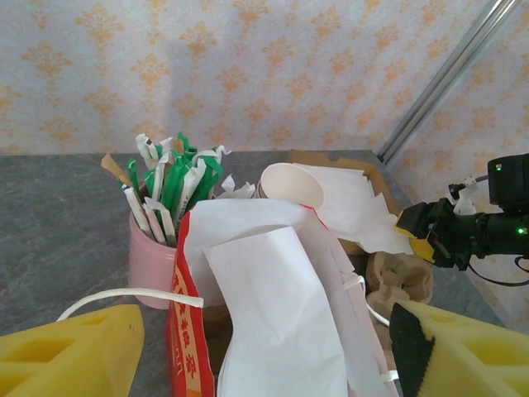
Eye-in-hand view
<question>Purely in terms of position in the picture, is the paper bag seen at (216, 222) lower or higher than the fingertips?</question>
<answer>Higher</answer>
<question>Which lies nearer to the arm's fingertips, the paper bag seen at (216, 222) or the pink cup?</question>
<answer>The paper bag</answer>
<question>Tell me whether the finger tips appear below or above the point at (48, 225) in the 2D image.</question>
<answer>Below</answer>
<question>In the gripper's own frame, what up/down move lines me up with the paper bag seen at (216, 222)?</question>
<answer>2.3 inches down</answer>
